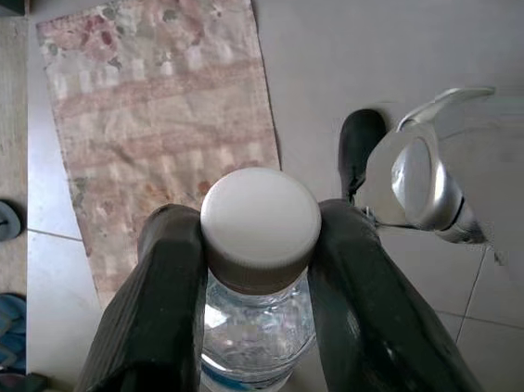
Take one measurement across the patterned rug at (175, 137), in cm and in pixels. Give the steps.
Physical size: about 40.6 cm
Edges: (63, 161), (271, 117)
Apparent size = sqrt((271 - 63)^2 + (161 - 117)^2) = 213 px
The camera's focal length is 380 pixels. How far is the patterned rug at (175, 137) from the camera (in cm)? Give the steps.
Distance from the camera = focal length * physical size / apparent size = 380 * 40.6 / 213 = 72.4 cm
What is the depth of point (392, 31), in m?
0.57
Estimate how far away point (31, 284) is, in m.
0.80
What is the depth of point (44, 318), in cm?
81.2
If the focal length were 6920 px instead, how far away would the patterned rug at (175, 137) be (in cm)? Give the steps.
Distance from the camera = focal length * physical size / apparent size = 6920 * 40.6 / 213 = 1319.0 cm
